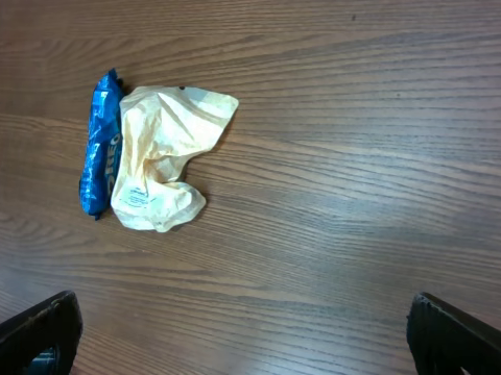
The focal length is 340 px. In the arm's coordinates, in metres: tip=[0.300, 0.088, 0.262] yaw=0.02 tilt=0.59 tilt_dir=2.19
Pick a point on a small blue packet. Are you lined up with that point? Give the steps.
Small blue packet: pixel (104, 136)
Spot straight below the gripper: (337, 233)
Offset right in the picture: about -0.274 m
Offset up in the picture: about 0.111 m
Picture right, in the arm's axes = (cos(yaw), sin(yaw)) = (cos(0.02), sin(0.02)) = (1.000, 0.020)
Picture up, in the arm's axes = (-sin(yaw), cos(yaw)) = (-0.020, 1.000)
Move = offset right * picture right + offset up * picture up = -0.274 * (1.000, 0.020) + 0.111 * (-0.020, 1.000) = (-0.276, 0.106) m
New position = tip + move = (0.300, 0.088) + (-0.276, 0.106) = (0.024, 0.194) m
Length of the move = sqrt((-0.276)^2 + 0.106^2) = 0.296 m
Lined up (within 0.02 m)? 0.296 >= 0.02, so no
